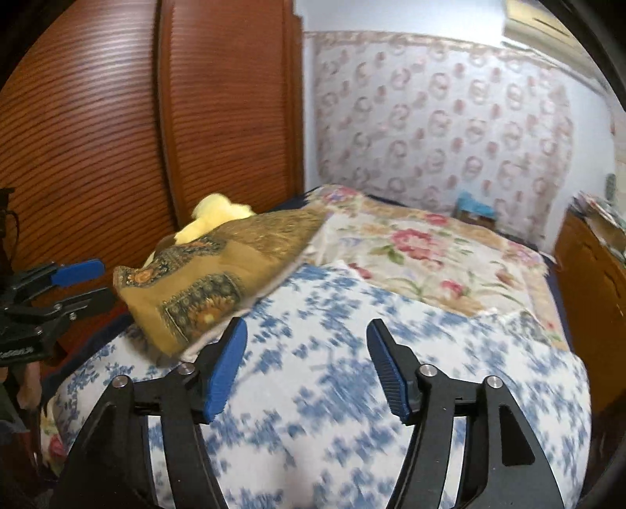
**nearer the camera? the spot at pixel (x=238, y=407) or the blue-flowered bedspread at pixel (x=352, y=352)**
The spot at pixel (x=238, y=407)

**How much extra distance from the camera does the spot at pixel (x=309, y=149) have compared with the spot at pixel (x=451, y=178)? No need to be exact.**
About 0.5m

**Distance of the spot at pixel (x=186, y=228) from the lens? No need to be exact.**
About 0.6m

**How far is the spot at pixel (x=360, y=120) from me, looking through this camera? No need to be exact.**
About 1.8m

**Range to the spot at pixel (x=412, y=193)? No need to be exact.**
About 1.8m

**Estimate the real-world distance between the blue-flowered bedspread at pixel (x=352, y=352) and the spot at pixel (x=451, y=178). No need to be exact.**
About 1.9m

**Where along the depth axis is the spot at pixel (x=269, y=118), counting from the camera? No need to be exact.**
About 1.0m

